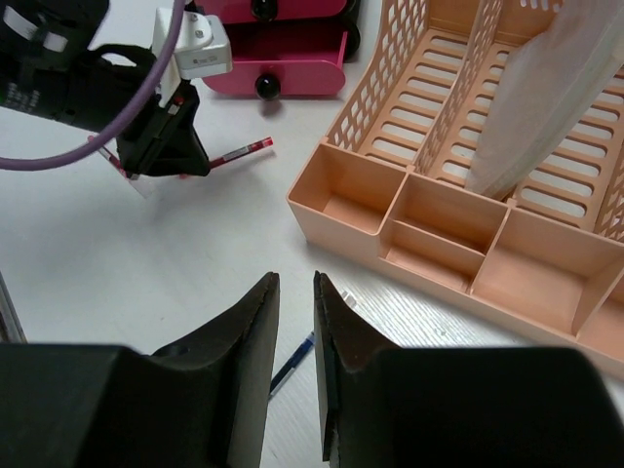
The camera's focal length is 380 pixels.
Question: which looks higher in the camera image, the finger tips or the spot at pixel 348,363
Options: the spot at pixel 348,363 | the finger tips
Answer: the finger tips

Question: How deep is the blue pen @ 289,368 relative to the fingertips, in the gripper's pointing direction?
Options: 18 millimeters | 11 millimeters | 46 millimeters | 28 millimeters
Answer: 46 millimeters

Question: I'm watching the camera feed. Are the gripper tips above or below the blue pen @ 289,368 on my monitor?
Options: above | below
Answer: above

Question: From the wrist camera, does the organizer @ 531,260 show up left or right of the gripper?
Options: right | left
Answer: right

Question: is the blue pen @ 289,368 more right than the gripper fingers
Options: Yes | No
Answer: No

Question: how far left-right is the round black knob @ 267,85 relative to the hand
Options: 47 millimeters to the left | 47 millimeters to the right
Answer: 47 millimeters to the left

